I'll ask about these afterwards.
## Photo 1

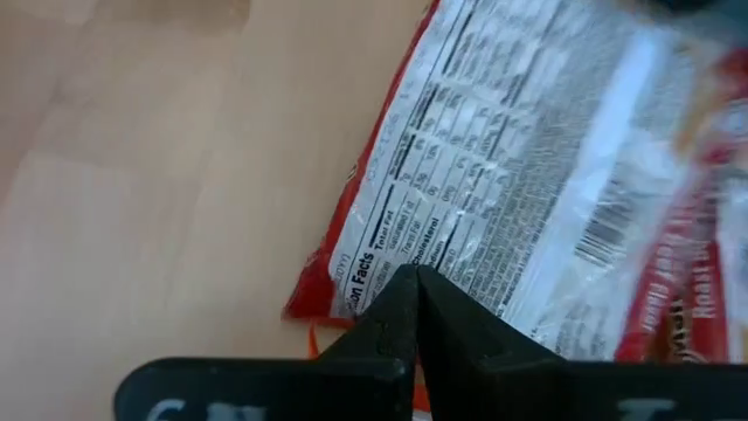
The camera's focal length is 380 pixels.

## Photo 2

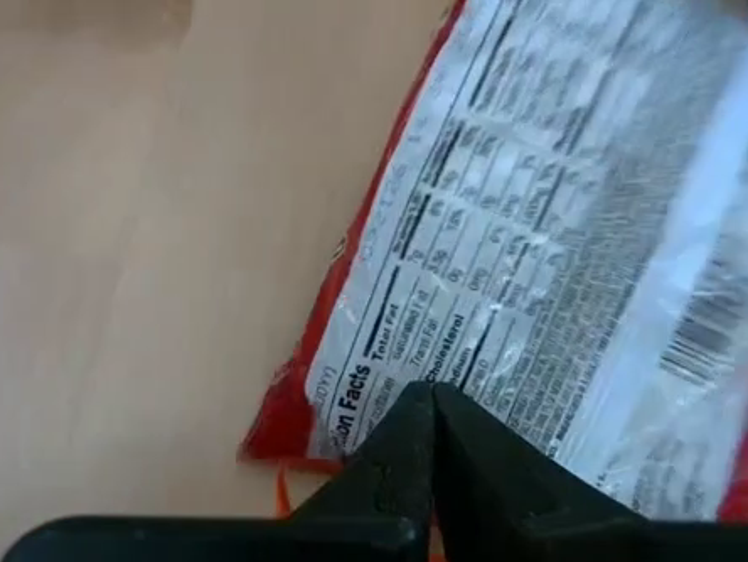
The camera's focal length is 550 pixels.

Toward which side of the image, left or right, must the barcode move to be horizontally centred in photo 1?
Left
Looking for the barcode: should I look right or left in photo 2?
Right
